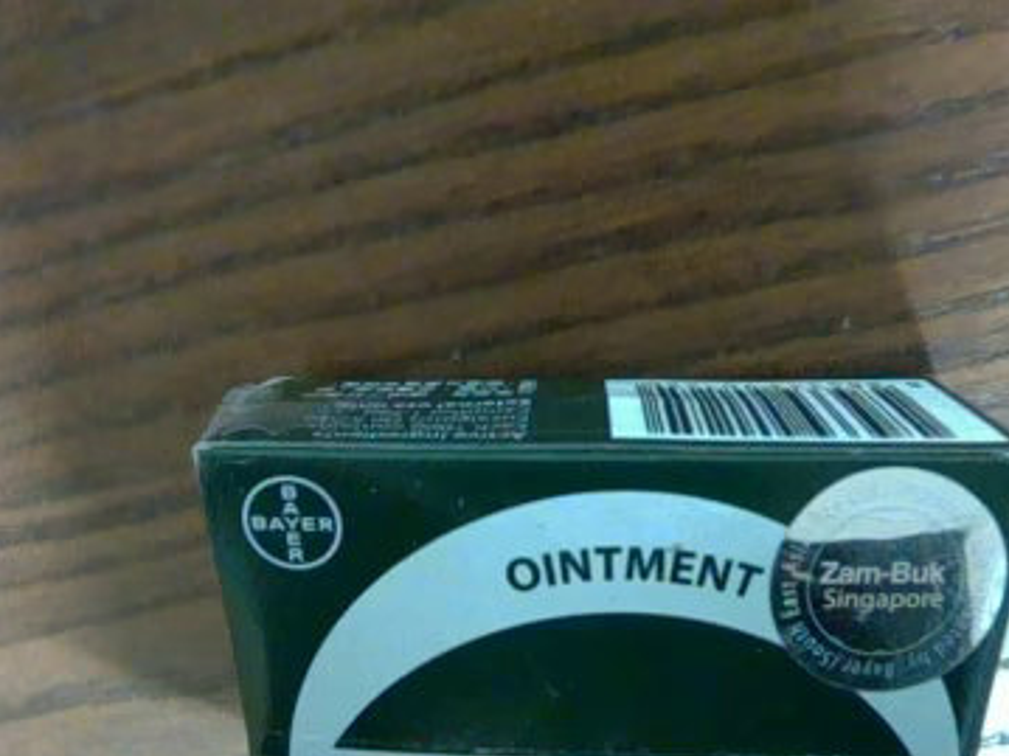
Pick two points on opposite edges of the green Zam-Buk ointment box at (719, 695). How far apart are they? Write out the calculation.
Real span ≈ 5.9 cm
Opposite edges: (243, 695), (985, 695)
Span in pixels = 985 − 243 = 742 px
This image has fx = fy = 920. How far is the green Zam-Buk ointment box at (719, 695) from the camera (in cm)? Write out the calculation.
Distance from the camera = focal length × real span / span in pixels = 920 × 5.9 / 742 = 7.3 cm
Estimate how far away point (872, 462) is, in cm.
6.6
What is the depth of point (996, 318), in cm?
8.5
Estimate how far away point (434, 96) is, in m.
0.080
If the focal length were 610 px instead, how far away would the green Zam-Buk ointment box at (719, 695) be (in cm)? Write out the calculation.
Distance from the camera = focal length × real span / span in pixels = 610 × 5.9 / 742 = 4.9 cm
